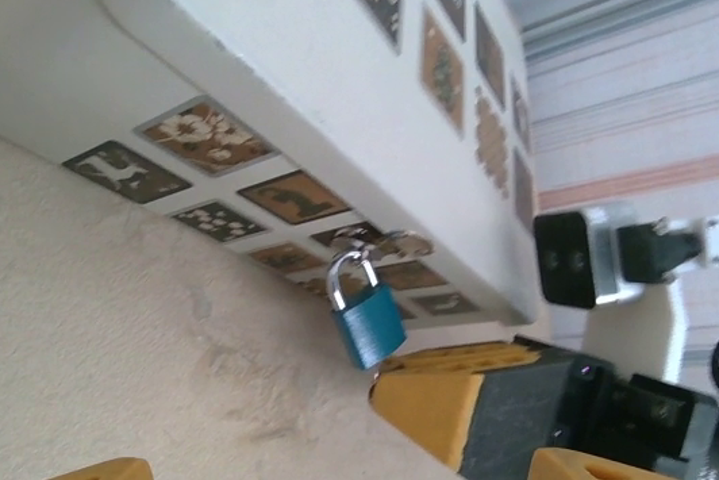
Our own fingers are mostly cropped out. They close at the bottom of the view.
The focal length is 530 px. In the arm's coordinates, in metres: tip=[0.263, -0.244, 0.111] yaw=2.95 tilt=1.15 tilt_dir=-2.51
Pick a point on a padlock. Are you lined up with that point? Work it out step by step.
Padlock: pixel (365, 323)
Where the gripper would land if it went straight down: (46, 460)
Offset right in the image ≈ 0.077 m
Offset up in the image ≈ 0.046 m
Image right, in the arm's axes = (cos(yaw), sin(yaw)) = (cos(2.95), sin(2.95)) = (-0.982, 0.190)
Image up, in the arm's axes = (-sin(yaw), cos(yaw)) = (-0.190, -0.982)
Move = offset right × image right + offset up × image up = 0.077 × (-0.982, 0.190) + 0.046 × (-0.190, -0.982) = (-0.084, -0.031) m
Goal = tip + move = (0.263, -0.244) + (-0.084, -0.031) = (0.179, -0.275) m
Length of the move = √((-0.084)² + (-0.031)²) = 0.090 m
Lined up (within 0.02 m)? 0.090 ≥ 0.02, so no
